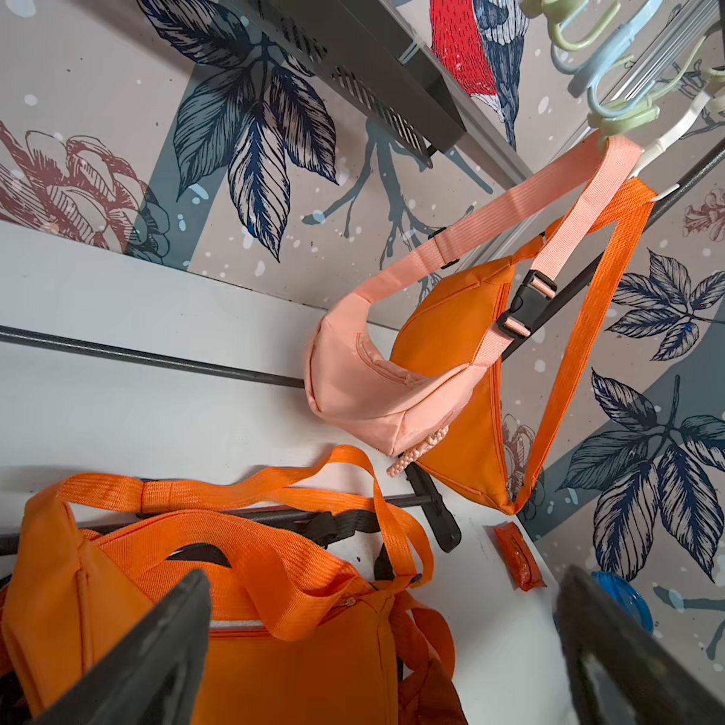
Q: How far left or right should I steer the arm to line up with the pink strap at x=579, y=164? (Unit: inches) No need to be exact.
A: right 7
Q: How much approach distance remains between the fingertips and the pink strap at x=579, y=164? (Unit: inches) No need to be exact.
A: 14
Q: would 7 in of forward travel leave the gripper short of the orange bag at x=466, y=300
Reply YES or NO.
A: YES
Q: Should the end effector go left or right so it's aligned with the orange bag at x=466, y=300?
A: right
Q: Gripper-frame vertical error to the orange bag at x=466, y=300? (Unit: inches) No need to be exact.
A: down 3
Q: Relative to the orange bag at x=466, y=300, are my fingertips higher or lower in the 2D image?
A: lower
